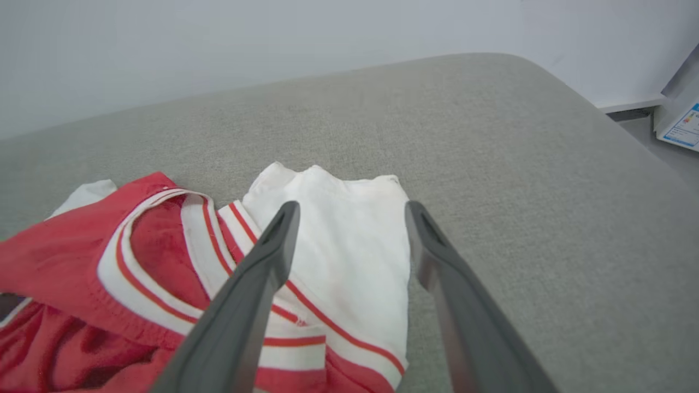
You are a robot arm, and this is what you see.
Which is nearer to us in this shot, the white sleeve at pixel [350, 239] or pixel [129, 124]?
Answer: white sleeve at pixel [350, 239]
Which is nearer to us in this shot, pixel [516, 301] or pixel [219, 149]?
Answer: pixel [516, 301]
Which is nearer to us in this shot, pixel [625, 208] or pixel [590, 64]?
Answer: pixel [625, 208]
Which is nearer to us in this shot, pixel [497, 289] or pixel [220, 324]?
Answer: pixel [220, 324]
